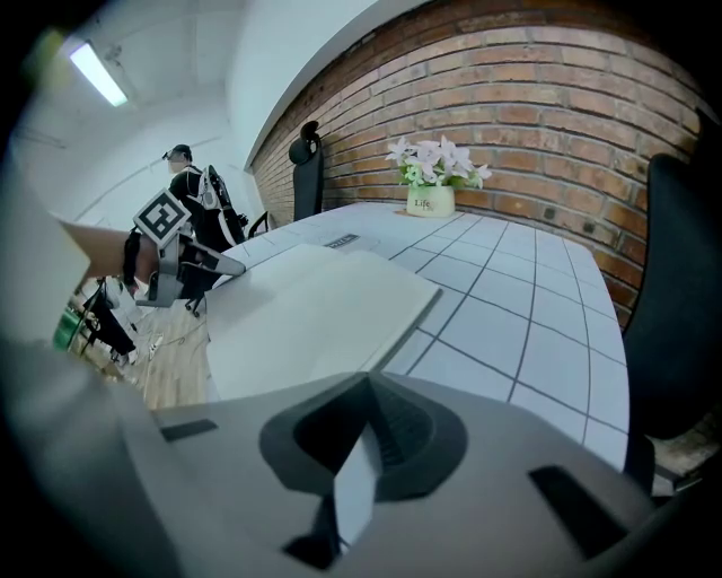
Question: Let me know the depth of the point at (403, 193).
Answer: Roughly 0.60 m

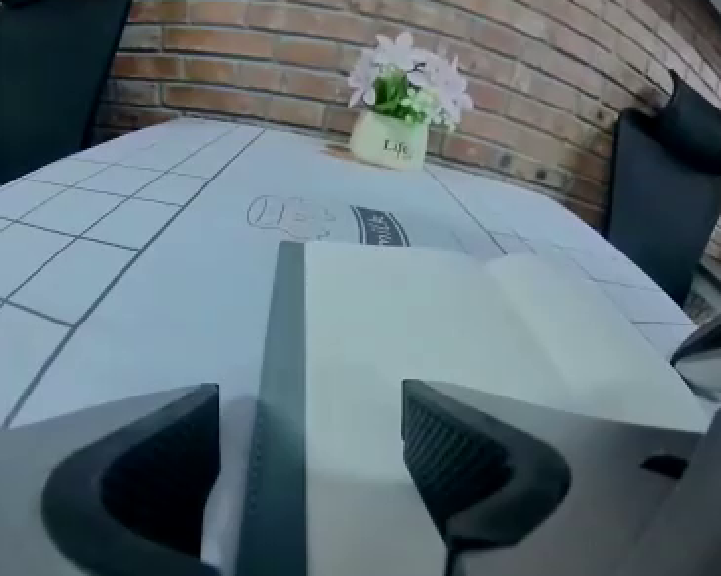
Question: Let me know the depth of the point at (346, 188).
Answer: Roughly 0.32 m

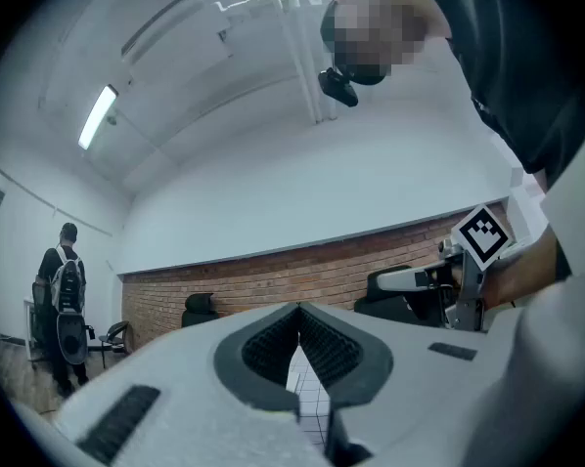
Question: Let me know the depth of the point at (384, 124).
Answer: Roughly 1.19 m

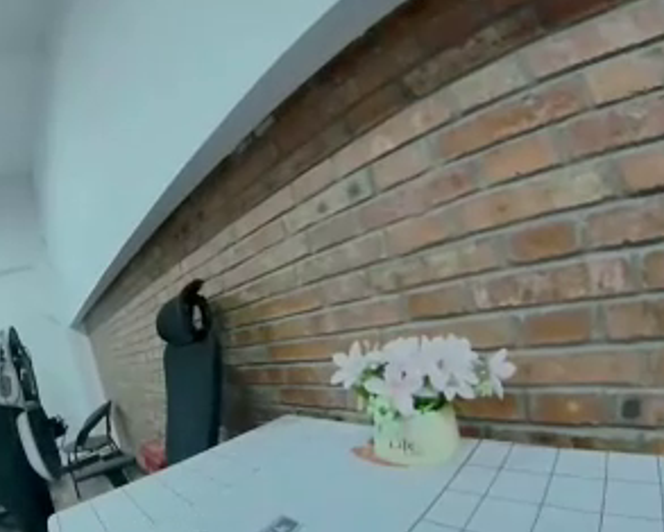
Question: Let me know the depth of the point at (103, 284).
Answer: Roughly 1.64 m

